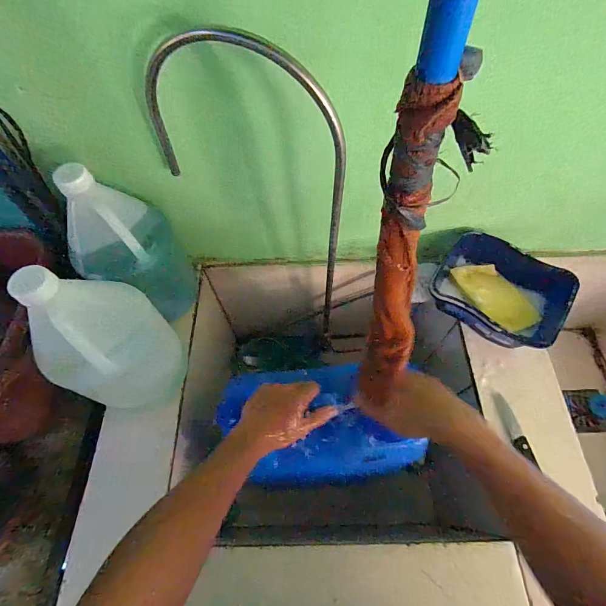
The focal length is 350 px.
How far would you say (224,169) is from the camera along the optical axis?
53.1 centimetres

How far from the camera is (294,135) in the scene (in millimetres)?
488

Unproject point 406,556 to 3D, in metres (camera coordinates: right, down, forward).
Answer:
(0.142, 0.347, 0.482)

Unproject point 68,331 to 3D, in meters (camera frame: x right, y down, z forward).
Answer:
(-0.248, 0.031, 0.373)

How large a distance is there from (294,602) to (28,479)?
1.538ft

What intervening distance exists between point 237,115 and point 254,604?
0.64m

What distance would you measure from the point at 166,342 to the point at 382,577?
1.444 feet

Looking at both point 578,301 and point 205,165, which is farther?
point 578,301

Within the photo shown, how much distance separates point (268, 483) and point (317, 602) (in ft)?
0.58

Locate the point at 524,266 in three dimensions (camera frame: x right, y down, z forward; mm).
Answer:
(391, -64, 621)

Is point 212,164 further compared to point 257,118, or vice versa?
point 212,164

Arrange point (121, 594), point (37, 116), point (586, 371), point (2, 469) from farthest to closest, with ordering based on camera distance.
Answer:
point (586, 371) → point (2, 469) → point (37, 116) → point (121, 594)

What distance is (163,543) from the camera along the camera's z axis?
33.6cm

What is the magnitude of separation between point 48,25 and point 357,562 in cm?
75.1

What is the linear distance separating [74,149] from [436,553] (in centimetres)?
74.4

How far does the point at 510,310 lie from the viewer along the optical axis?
620 mm

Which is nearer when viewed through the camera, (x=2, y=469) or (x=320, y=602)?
(x=320, y=602)

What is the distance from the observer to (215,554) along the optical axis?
476mm

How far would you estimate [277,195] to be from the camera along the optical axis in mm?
583

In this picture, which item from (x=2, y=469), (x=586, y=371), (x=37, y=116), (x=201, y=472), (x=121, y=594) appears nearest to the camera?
(x=121, y=594)

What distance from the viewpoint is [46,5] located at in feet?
1.20

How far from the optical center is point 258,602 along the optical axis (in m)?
0.46

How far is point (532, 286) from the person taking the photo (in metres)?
0.61
